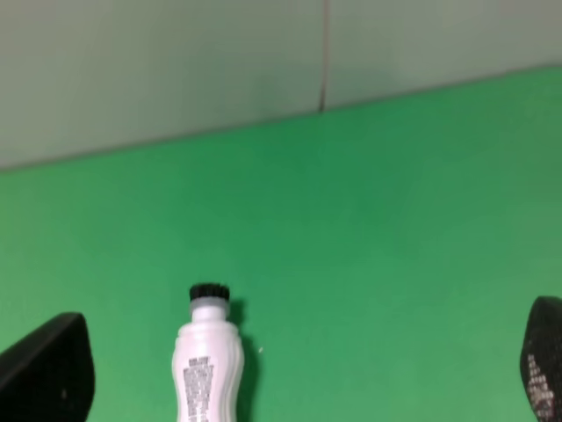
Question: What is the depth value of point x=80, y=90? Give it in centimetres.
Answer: 52.8 centimetres

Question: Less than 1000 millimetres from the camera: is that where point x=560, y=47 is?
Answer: Yes

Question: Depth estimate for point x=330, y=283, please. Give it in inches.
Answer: 16.5 inches

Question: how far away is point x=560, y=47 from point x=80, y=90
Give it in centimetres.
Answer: 48.7 centimetres

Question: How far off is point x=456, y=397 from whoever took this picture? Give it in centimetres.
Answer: 35.3 centimetres

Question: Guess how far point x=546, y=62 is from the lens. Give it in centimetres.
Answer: 56.5 centimetres

